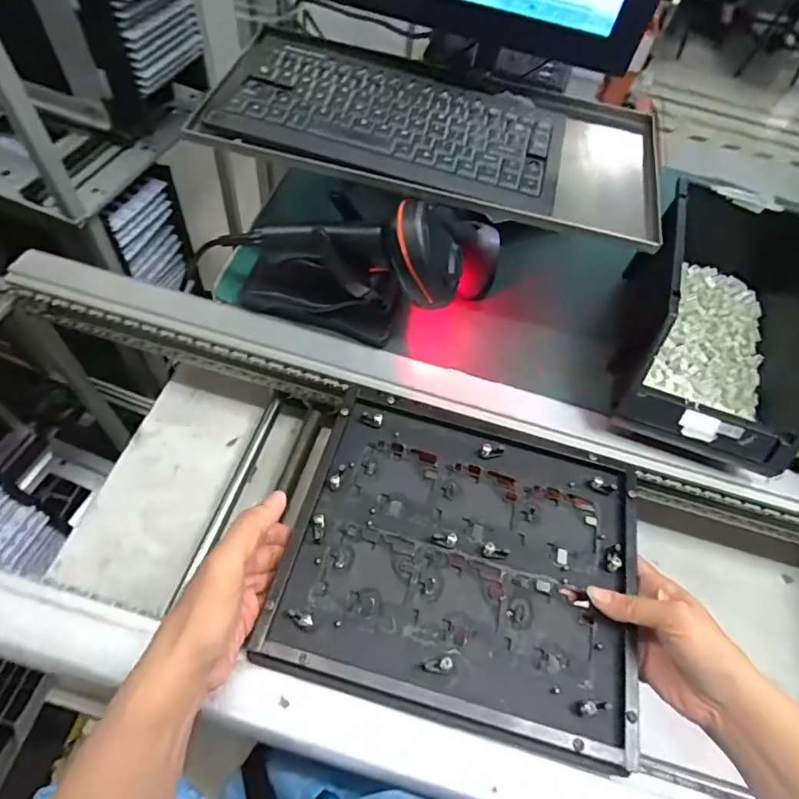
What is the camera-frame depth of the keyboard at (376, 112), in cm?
45.6
